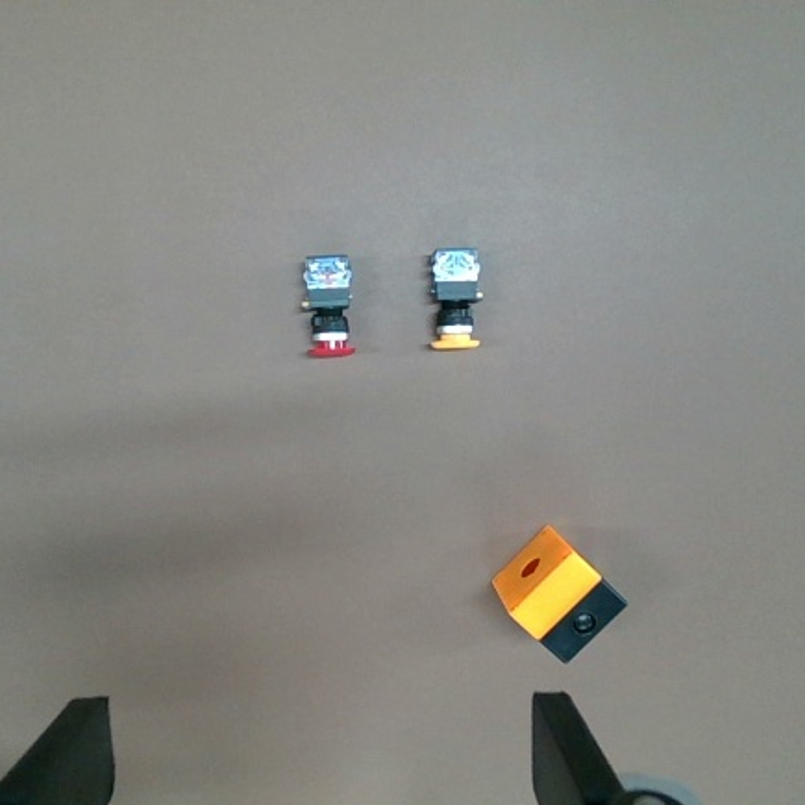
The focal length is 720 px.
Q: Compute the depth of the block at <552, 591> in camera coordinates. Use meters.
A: It's 0.558 meters away.
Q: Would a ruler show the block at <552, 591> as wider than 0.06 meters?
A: yes
